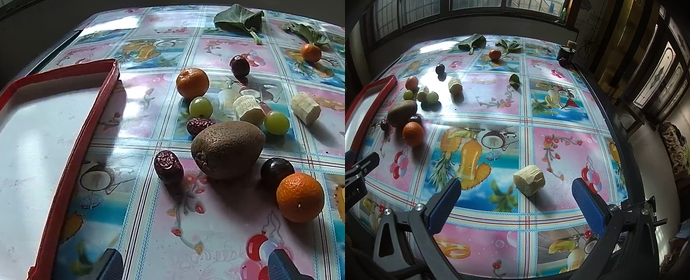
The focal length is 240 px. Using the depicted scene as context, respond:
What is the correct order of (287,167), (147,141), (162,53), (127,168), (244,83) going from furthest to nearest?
(162,53) → (244,83) → (147,141) → (127,168) → (287,167)

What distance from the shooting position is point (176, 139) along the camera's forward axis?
230mm

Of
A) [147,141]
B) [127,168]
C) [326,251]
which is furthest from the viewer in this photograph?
[147,141]

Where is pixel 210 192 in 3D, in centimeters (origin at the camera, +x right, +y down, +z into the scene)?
(3.0, 4.1, 18.2)

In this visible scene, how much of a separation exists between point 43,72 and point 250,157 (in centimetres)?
33.0

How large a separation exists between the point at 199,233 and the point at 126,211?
60 millimetres

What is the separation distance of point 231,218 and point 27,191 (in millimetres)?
191

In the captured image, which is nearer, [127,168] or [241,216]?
[241,216]

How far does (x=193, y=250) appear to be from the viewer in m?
0.150

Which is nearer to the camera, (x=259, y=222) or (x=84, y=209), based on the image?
(x=259, y=222)

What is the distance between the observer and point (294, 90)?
0.279 metres

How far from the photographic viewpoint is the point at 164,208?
0.176 metres

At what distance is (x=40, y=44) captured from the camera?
1.367 metres

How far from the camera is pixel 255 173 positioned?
0.192 meters

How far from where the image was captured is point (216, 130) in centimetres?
17.7

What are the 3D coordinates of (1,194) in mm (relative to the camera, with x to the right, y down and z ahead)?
(-182, 45, 199)

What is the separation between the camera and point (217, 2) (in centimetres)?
114.3

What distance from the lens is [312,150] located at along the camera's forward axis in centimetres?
20.5

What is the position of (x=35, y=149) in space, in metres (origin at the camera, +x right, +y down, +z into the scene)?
(-0.155, 0.004, 0.239)

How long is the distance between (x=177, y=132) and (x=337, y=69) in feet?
1.066

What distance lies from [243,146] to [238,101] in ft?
0.260

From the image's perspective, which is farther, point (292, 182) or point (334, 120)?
point (334, 120)

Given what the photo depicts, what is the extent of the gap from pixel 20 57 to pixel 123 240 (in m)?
1.814
